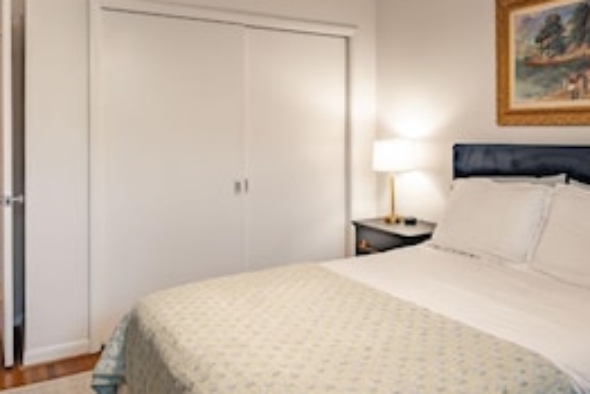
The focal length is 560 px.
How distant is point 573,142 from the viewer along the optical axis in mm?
2952

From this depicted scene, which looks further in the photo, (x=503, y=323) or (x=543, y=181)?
(x=543, y=181)

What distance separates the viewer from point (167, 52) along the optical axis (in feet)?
12.1

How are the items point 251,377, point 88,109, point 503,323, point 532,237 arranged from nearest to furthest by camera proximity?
point 251,377 → point 503,323 → point 532,237 → point 88,109

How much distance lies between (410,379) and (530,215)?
1.59 metres

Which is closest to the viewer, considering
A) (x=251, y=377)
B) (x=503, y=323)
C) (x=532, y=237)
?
(x=251, y=377)

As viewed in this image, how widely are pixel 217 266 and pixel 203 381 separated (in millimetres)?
2360

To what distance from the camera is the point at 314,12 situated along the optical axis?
4.18 meters

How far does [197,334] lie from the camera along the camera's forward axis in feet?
6.37

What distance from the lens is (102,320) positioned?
11.8 ft

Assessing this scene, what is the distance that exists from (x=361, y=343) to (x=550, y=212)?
1.42 m

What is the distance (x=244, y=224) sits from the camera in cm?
405

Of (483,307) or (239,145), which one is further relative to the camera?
(239,145)

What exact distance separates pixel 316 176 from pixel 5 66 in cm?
215

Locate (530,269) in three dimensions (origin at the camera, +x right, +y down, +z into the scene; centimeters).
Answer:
(115, 34, 263)

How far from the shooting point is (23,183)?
349 centimetres

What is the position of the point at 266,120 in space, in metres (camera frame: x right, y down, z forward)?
(-0.18, -0.56, 4.08)

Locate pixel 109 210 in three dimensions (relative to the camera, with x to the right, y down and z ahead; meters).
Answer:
(-1.12, 0.07, 3.60)

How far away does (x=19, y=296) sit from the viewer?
11.9ft

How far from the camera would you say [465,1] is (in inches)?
141

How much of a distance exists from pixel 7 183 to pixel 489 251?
2.74 meters

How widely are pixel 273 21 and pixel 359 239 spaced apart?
5.57 ft
